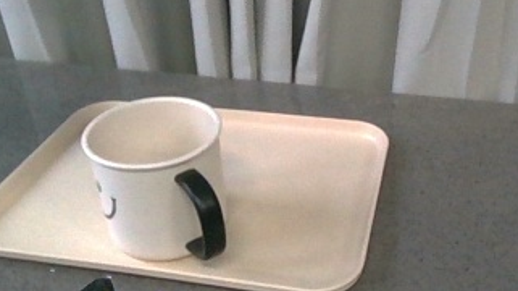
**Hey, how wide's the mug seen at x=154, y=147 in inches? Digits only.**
3.3

